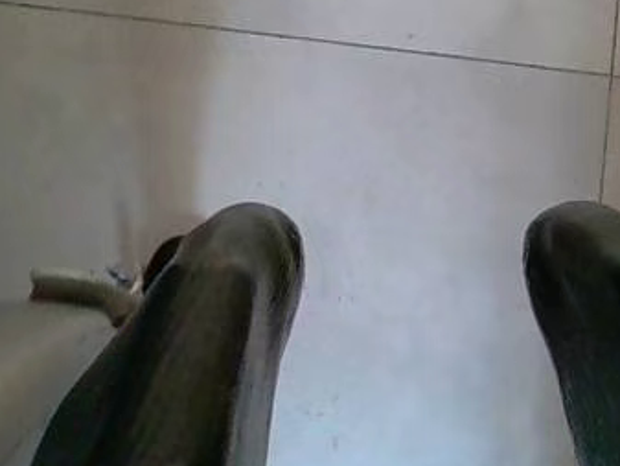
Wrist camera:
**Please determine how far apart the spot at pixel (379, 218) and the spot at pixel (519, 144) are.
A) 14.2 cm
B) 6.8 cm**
A

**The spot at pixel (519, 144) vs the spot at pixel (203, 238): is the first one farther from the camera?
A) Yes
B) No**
A

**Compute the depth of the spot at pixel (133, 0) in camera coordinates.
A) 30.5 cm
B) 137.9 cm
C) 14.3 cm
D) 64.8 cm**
D

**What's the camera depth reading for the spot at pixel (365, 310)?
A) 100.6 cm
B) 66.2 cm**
B

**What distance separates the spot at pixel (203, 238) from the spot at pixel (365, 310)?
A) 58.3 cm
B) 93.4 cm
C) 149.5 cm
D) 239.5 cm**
A

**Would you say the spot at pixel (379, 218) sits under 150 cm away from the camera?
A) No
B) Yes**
B

